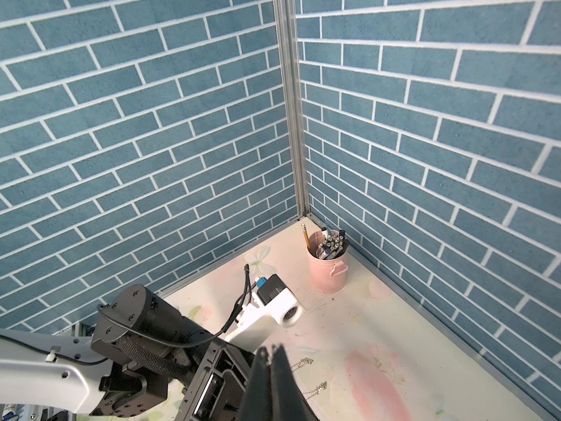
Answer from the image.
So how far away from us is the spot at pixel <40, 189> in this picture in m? 0.458 metres.
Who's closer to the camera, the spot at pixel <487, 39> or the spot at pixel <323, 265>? The spot at pixel <487, 39>.
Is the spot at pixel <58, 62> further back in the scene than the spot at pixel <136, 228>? No.
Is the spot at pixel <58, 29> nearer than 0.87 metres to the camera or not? Yes.
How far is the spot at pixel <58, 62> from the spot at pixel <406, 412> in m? 0.815 metres.
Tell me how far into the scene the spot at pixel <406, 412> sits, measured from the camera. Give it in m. 0.439 metres.
